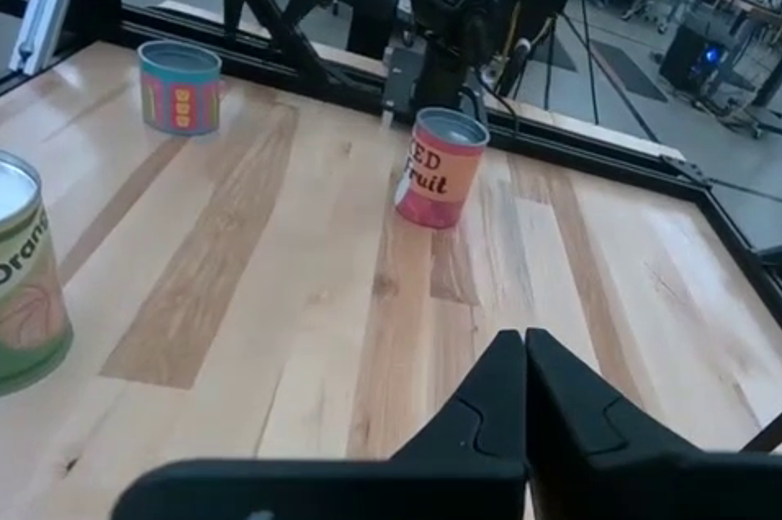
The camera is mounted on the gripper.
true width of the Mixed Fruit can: 6 centimetres
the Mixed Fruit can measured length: 10 centimetres
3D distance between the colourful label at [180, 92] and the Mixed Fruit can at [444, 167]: 23 centimetres
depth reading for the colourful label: 44 centimetres
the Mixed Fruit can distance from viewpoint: 43 centimetres
